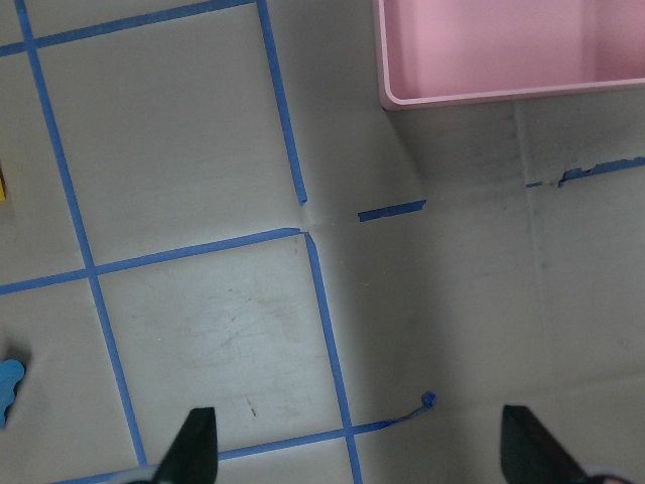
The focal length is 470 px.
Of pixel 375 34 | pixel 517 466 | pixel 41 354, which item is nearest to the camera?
pixel 517 466

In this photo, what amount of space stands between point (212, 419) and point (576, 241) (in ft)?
1.573

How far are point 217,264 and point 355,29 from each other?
28.2cm

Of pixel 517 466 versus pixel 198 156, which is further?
pixel 198 156

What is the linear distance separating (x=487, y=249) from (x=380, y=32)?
0.813 ft

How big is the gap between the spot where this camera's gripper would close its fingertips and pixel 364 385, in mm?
380

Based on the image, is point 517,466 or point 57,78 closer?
point 517,466

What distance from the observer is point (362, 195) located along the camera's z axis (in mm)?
494

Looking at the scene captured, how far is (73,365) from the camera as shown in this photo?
51.7 cm

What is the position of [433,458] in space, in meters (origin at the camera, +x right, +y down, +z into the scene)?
(0.124, 0.251, 0.539)

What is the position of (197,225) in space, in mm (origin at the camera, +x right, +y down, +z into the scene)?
(-138, -17, 496)

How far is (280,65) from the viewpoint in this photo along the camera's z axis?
474 mm

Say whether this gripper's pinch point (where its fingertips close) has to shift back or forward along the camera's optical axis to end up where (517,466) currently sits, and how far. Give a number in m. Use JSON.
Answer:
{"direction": "back", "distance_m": 0.028}

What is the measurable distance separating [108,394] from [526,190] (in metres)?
0.511

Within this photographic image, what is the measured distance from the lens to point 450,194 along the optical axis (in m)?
0.495

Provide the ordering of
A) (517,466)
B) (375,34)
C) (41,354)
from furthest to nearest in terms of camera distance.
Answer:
(41,354), (375,34), (517,466)

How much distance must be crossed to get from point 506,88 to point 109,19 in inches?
16.07

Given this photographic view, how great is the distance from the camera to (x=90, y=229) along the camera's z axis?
49.6cm

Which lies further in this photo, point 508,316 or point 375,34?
point 508,316

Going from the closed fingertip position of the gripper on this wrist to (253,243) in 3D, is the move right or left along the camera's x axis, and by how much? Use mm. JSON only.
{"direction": "left", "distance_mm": 91}

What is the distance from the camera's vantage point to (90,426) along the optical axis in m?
0.527

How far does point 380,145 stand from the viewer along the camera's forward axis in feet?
1.597

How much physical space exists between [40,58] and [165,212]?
0.196 metres

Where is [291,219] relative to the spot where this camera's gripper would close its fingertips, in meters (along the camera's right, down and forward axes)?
(-0.049, -0.082, 0.336)

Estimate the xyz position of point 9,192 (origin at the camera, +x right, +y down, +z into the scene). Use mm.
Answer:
(-334, -52, 489)

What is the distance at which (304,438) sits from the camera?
533 millimetres

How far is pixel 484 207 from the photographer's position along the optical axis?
49.7 centimetres
